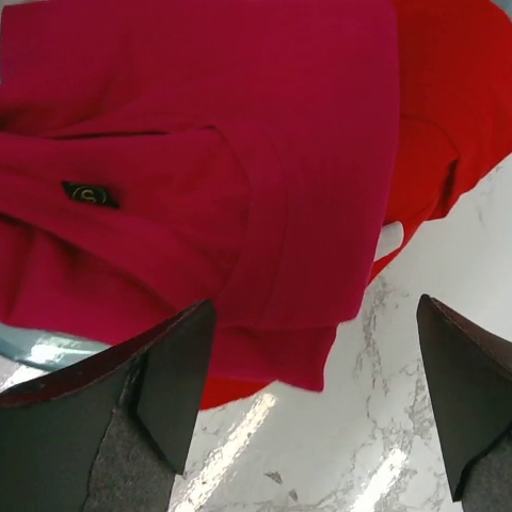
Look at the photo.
The correct sideways move for the gripper to avoid the cloth at pixel (235,122) is to the right.
Sideways direction for the small dark label at pixel (83,192) to reach alignment with the gripper, in image terms: right.
